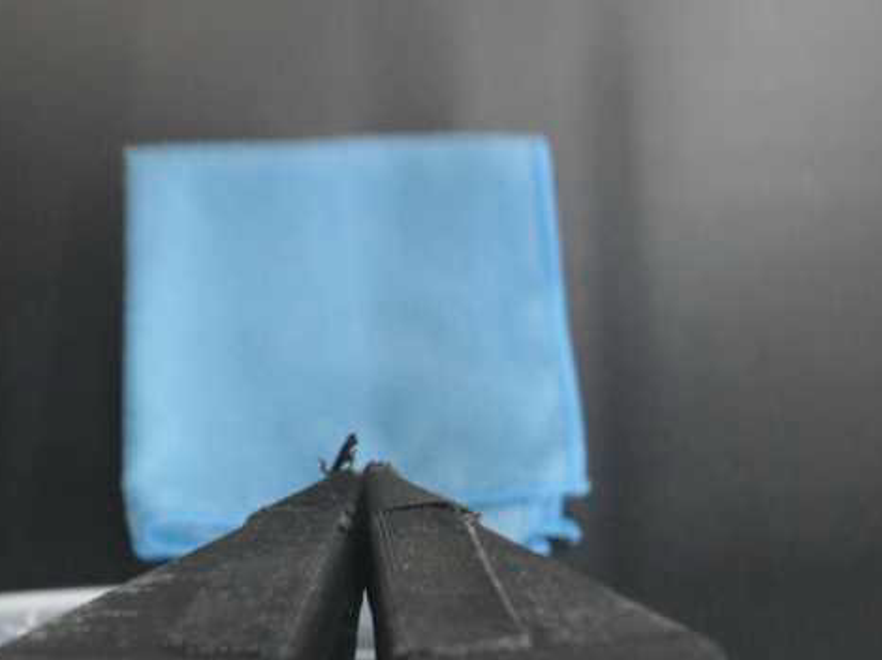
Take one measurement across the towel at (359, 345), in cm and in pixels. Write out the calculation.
Actual size ~ 14.8 cm
Opposite edges: (124, 350), (569, 342)
Apparent size = sqrt((569 - 124)**2 + (350 - 342)**2) = 445 px
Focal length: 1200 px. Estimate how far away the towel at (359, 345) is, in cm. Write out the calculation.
Depth = focal length * actual size / apparent size = 1200 * 14.8 / 445 = 39.9 cm
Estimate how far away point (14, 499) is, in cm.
38.8
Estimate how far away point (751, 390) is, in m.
0.40
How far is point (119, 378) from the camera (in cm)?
39.8
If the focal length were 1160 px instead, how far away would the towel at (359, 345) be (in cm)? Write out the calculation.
Depth = focal length * actual size / apparent size = 1160 * 14.8 / 445 = 38.6 cm
